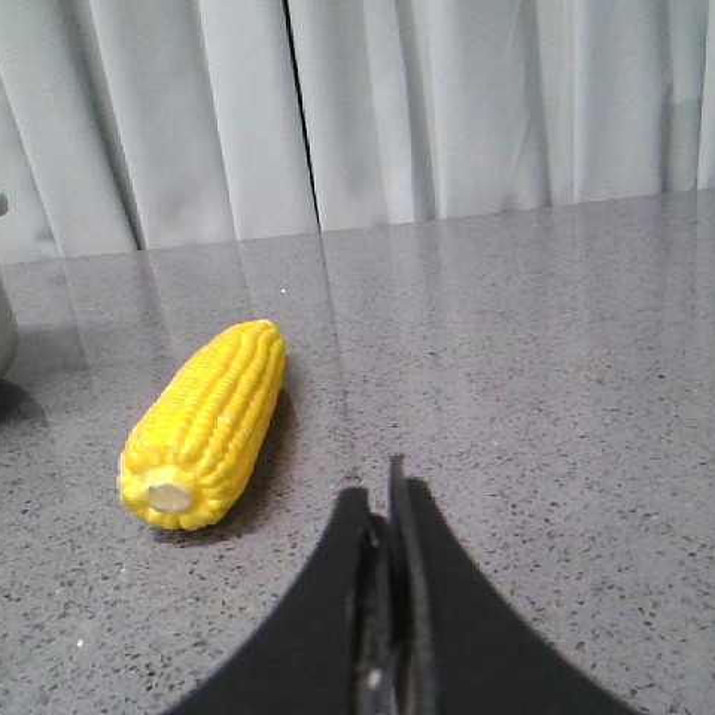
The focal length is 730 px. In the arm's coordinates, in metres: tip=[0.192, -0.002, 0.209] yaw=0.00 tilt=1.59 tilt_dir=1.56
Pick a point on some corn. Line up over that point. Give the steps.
Corn: pixel (191, 450)
Where the gripper would land: below the picture
Error right in the picture ≈ -0.081 m
Error up in the picture ≈ 0.150 m
Picture right, in the arm's axes = (cos(yaw), sin(yaw)) = (cos(0.00), sin(0.00)) = (1.000, 0.000)
Picture up, in the arm's axes = (-sin(yaw), cos(yaw)) = (0.000, 1.000)
Move = error right × picture right + error up × picture up = -0.081 × (1.000, 0.000) + 0.150 × (0.000, 1.000) = (-0.081, 0.150) m
Goal = tip + move = (0.192, -0.002) + (-0.081, 0.150) = (0.111, 0.148) m
Length of the move = √((-0.081)² + 0.150²) = 0.170 m
Lined up already (within 0.02 m)? 0.170 ≥ 0.02, so no
